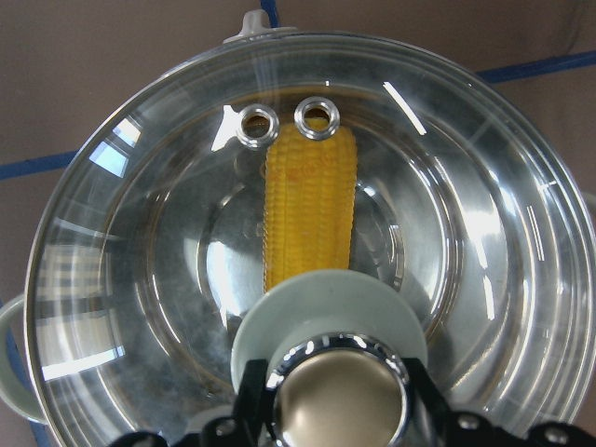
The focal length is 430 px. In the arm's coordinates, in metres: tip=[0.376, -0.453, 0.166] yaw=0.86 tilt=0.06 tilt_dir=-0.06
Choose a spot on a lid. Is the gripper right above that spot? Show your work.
Lid: at (472, 223)
Going straight down, the gripper lands at: (332, 382)
Offset right in the image ≈ 0.085 m
Offset up in the image ≈ 0.045 m
Image right, in the arm's axes = (cos(yaw), sin(yaw)) = (cos(0.86), sin(0.86)) = (0.652, 0.758)
Image up, in the arm's axes = (-sin(yaw), cos(yaw)) = (-0.758, 0.652)
Move = offset right × image right + offset up × image up = 0.085 × (0.652, 0.758) + 0.045 × (-0.758, 0.652) = (0.021, 0.094) m
Goal = tip + move = (0.376, -0.453) + (0.021, 0.094) = (0.397, -0.359) m
Distance to move = √(0.021² + 0.094²) = 0.096 m
Lined up (within 0.02 m)? 0.096 ≥ 0.02, so no
